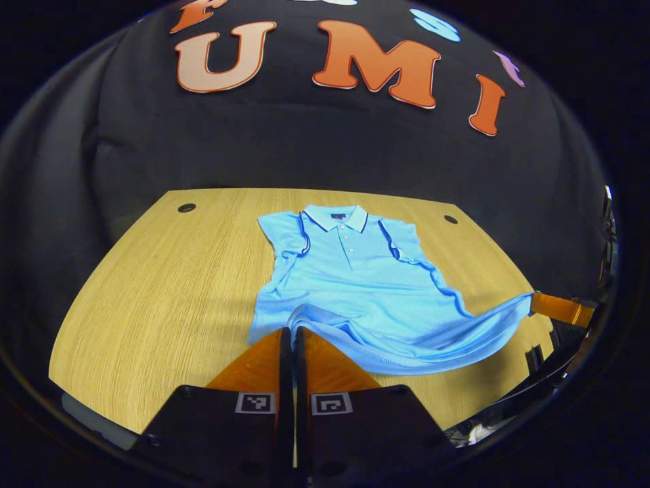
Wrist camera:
<question>Pixel [280, 133]: more than 40 inches from the lens or not?
Options: Yes | No</question>
<answer>No</answer>
<question>Along the viewing direction, how far away is pixel [156, 268]?
Options: 7.6 inches | 13.2 inches | 4.4 inches | 22.7 inches</question>
<answer>13.2 inches</answer>
<question>Work out how far pixel [256, 389] is from the camera's viewpoint.
Options: 2.7 inches | 1.4 inches</question>
<answer>2.7 inches</answer>
<question>i need the depth for pixel [261, 186]
Options: 26.7 inches | 18.3 inches | 12.6 inches | 38.9 inches</question>
<answer>26.7 inches</answer>
<question>At what distance from the camera does pixel [109, 211] appear?
Options: 32.2 inches | 19.2 inches | 11.5 inches | 6.9 inches</question>
<answer>19.2 inches</answer>
<question>Would you say pixel [321, 272] lies more than 6.7 inches from where the camera is?
Options: Yes | No</question>
<answer>Yes</answer>
<question>At what distance from the camera does pixel [223, 278] appear?
Options: 7.1 inches | 13.8 inches</question>
<answer>13.8 inches</answer>
<question>how far is pixel [109, 211] from pixel [156, 268] in real life
Options: 4.4 inches | 2.1 inches | 9.5 inches | 20.3 inches</question>
<answer>20.3 inches</answer>
